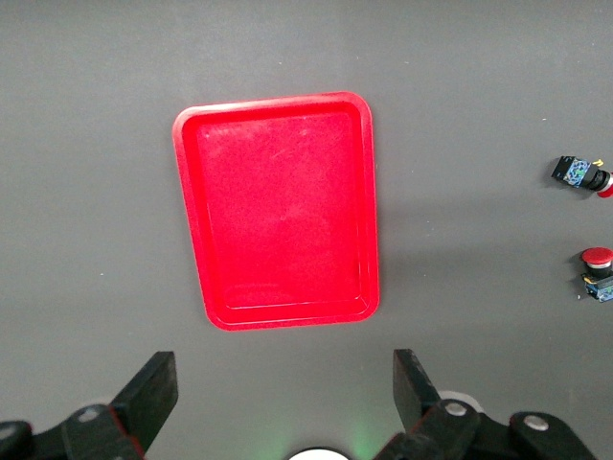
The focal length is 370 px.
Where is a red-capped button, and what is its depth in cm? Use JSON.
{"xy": [595, 256], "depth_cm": 55.0}
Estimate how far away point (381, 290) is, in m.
0.587
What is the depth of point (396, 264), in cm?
57.5
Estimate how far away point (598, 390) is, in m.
0.639
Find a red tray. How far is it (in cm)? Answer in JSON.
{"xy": [278, 172], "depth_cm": 53.5}
